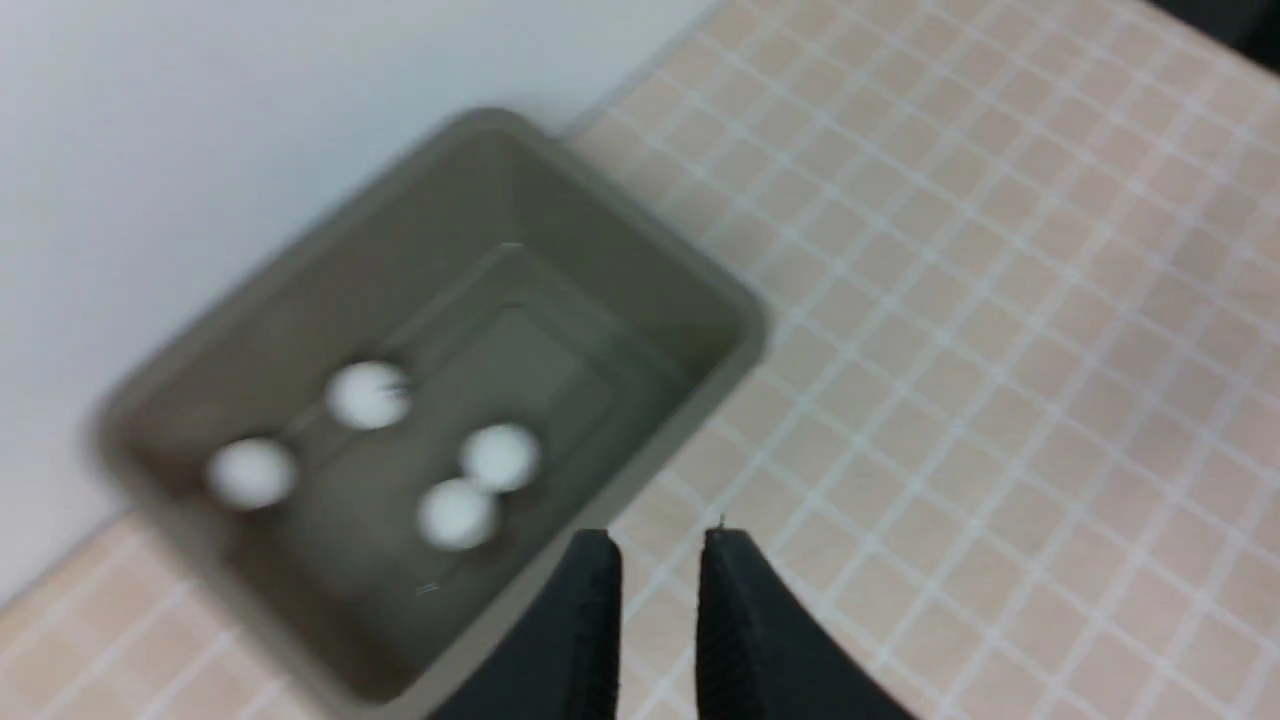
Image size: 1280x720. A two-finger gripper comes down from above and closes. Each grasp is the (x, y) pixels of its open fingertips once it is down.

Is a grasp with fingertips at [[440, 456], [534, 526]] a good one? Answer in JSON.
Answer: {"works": true}

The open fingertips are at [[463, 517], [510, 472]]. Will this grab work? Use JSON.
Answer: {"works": false, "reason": "too_narrow"}

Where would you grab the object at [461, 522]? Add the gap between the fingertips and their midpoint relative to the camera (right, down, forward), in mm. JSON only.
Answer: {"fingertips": [[449, 467], [521, 518]], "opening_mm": 55, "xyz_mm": [-94, 71, 530]}

